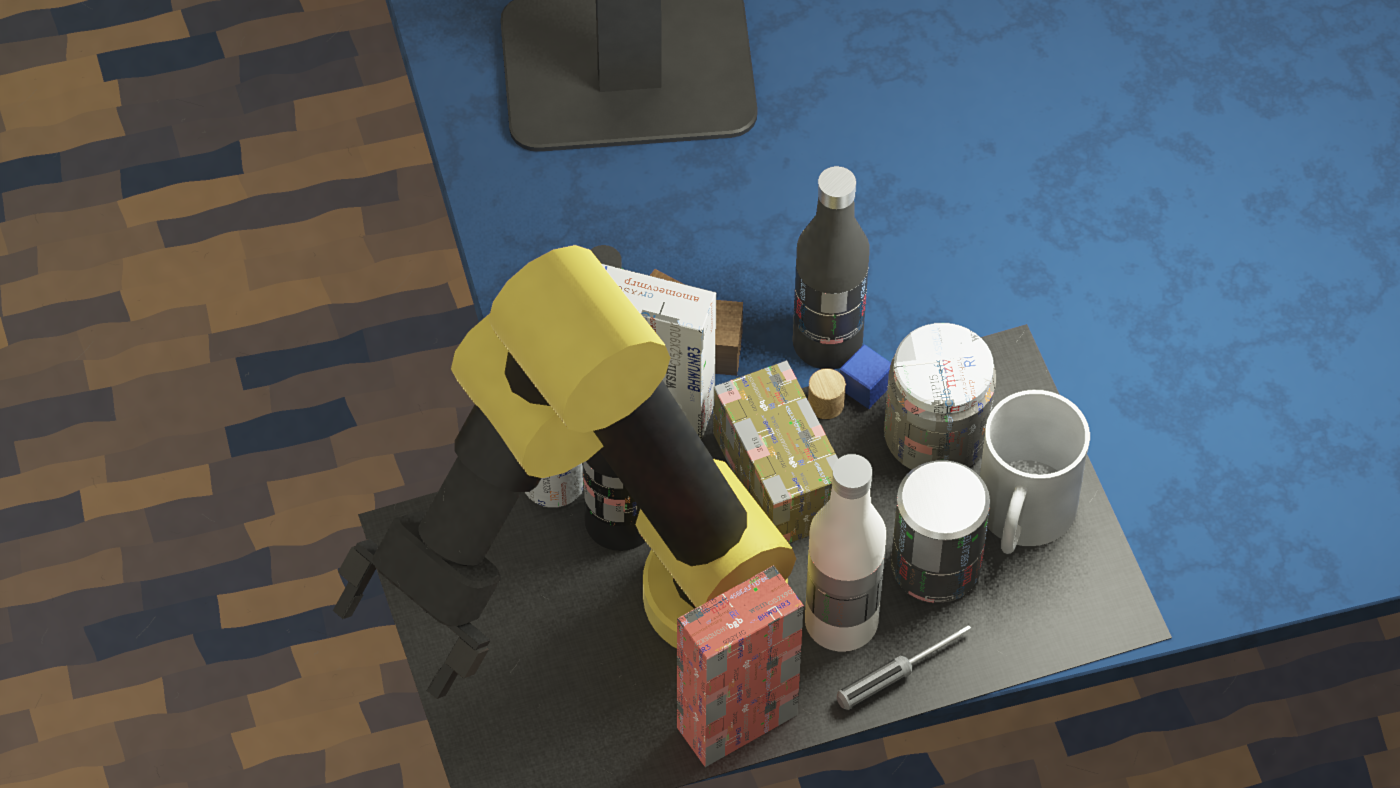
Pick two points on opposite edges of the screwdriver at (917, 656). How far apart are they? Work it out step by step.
Actual size ≈ 12.7 cm
Edges: (839, 702), (969, 627)
Size in pixels = √((969 - 839)² + (702 - 627)²) = 150 px
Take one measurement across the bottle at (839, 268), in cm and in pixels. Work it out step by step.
Actual size ≈ 5.8 cm
Edges: (796, 265), (867, 270)
Size in pixels = √((867 - 796)² + (270 - 265)²) = 71 px
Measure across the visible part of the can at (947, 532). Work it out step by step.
Actual size ≈ 7.3 cm
Edges: (894, 527), (985, 536)
Size in pixels = √((985 - 894)² + (536 - 527)²) = 91 px
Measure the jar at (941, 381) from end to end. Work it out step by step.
Actual size ≈ 11.4 cm
Edges: (935, 460), (946, 323)
Size in pixels = √((946 - 935)² + (460 - 323)²) = 137 px
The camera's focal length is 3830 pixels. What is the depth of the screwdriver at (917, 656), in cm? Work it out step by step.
Distance from the camera = focal length × actual size / size in pixels = 3830 × 12.7 / 150 = 324.3 cm
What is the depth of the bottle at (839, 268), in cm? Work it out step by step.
Distance from the camera = focal length × actual size / size in pixels = 3830 × 5.8 / 71 = 312.9 cm
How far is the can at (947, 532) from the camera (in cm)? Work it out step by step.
Distance from the camera = focal length × actual size / size in pixels = 3830 × 7.3 / 91 = 307.2 cm
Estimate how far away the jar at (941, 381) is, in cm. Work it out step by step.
Distance from the camera = focal length × actual size / size in pixels = 3830 × 11.4 / 137 = 318.7 cm
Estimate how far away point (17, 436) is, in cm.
407.5
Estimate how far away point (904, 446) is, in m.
3.168
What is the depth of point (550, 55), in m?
3.418
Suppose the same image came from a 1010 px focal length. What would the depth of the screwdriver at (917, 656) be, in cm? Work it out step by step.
Distance from the camera = focal length × actual size / size in pixels = 1010 × 12.7 / 150 = 85.5 cm
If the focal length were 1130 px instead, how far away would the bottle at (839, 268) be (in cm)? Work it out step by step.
Distance from the camera = focal length × actual size / size in pixels = 1130 × 5.8 / 71 = 92.3 cm
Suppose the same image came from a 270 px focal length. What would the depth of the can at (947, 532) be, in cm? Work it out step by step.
Distance from the camera = focal length × actual size / size in pixels = 270 × 7.3 / 91 = 21.7 cm
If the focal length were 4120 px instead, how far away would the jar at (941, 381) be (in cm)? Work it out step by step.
Distance from the camera = focal length × actual size / size in pixels = 4120 × 11.4 / 137 = 342.8 cm
